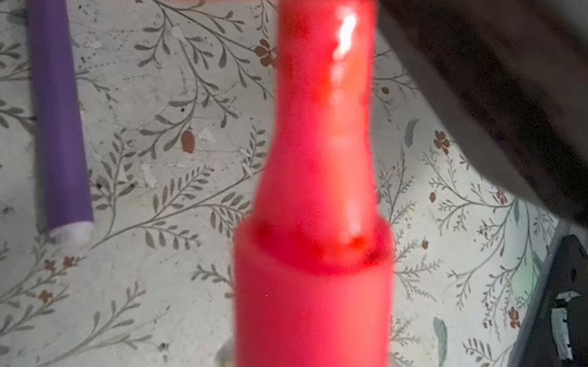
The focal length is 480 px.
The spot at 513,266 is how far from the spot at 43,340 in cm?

about 32.9 cm

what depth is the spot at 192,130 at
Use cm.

about 23.1 cm

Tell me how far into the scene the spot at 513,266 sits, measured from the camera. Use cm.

about 37.9 cm

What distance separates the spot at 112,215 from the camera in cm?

about 19.8 cm

